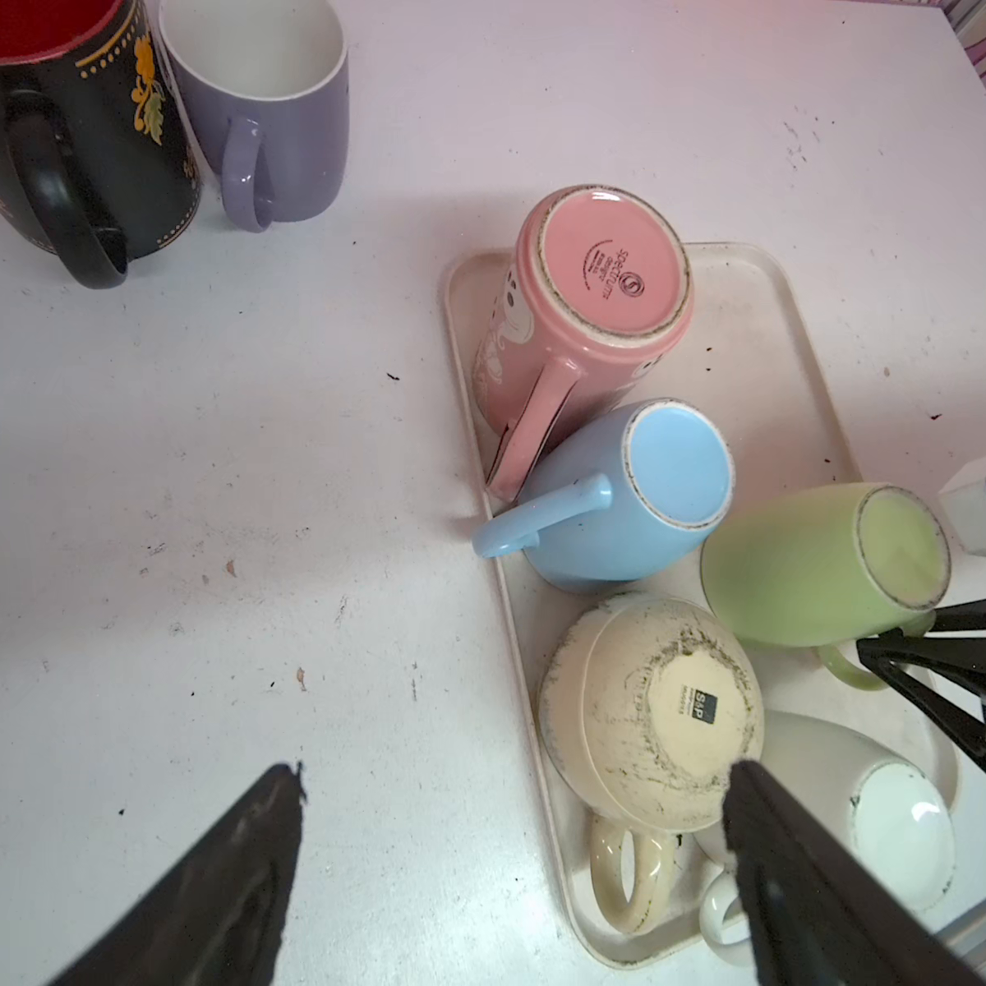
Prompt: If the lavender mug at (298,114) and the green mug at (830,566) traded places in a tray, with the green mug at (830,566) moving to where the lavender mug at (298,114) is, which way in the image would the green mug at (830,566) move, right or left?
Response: left

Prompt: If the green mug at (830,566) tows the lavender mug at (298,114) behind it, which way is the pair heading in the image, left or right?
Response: right

